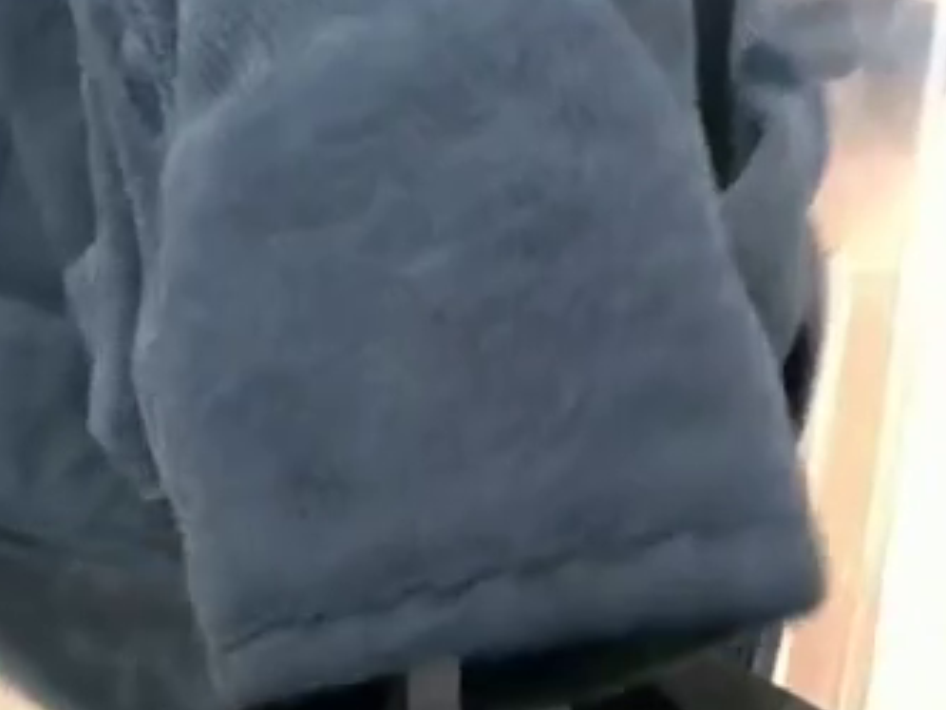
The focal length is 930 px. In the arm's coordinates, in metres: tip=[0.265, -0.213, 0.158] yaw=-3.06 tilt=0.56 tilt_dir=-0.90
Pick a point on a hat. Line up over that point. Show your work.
Hat: at (451, 337)
Where the gripper would land: (506, 630)
Gap right in the image ≈ 0.004 m
Gap up in the image ≈ 0.027 m
Image right, in the arm's axes = (cos(yaw), sin(yaw)) = (cos(-3.06), sin(-3.06)) = (-0.997, -0.082)
Image up, in the arm's axes = (-sin(yaw), cos(yaw)) = (0.082, -0.997)
Move = gap right × image right + gap up × image up = 0.004 × (-0.997, -0.082) + 0.027 × (0.082, -0.997) = (-0.002, -0.027) m
New position = tip + move = (0.265, -0.213) + (-0.002, -0.027) = (0.263, -0.240) m
Distance to move = √((-0.002)² + (-0.027)²) = 0.027 m
Lined up already (within 0.02 m)? 0.027 ≥ 0.02, so no
